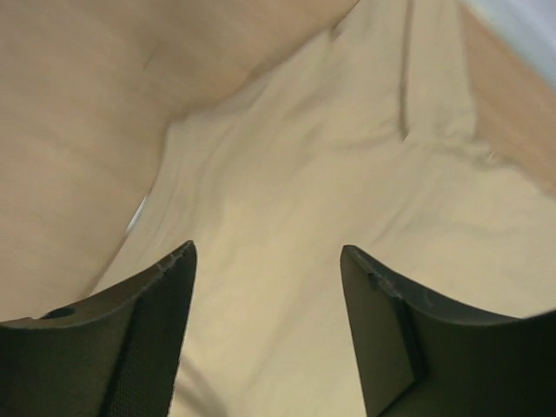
I want to know how far pixel (8, 311) is from the camera. Report lengths in inches. -> 10.6
What's the z-distance of pixel (328, 386) from the camera? Report lengths in inches. -> 13.7
Which is closer to the camera if you compare pixel (226, 310) and pixel (76, 98)? -> pixel (76, 98)
Is pixel (102, 286) nearer the camera than pixel (514, 96), or is it the reverse? -> pixel (102, 286)
If I'm looking through this camera, how far away is pixel (112, 263)? Report lengths in inches. -> 11.0
What's the spatial distance between pixel (112, 263) and pixel (328, 386)? Report lengths in inches. -> 9.5
Please give distance of pixel (226, 310) from pixel (8, 311). Report lengths in inches. -> 6.8
